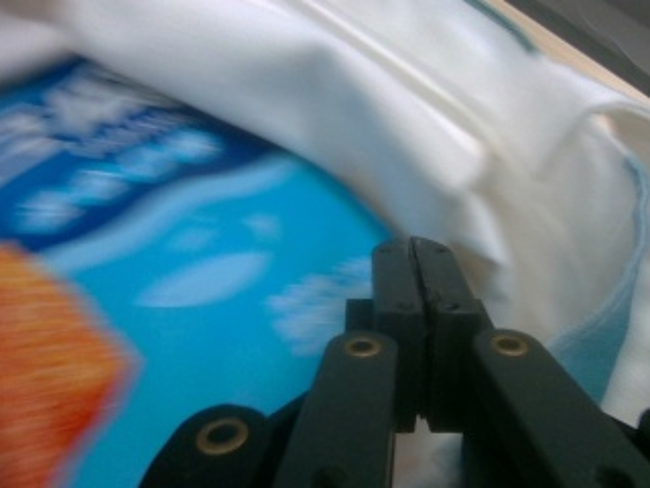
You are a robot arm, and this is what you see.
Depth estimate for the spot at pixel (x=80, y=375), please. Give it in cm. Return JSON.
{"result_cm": 11.0}
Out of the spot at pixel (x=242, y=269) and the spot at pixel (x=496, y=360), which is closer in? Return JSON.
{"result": "spot at pixel (x=496, y=360)"}
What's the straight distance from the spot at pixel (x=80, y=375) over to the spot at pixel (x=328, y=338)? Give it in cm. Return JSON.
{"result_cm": 5.9}
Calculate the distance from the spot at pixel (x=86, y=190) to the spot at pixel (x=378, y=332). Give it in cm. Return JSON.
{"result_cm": 10.9}
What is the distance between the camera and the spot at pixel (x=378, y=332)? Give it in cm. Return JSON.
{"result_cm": 7.7}
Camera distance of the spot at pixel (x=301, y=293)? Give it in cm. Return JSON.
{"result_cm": 11.6}
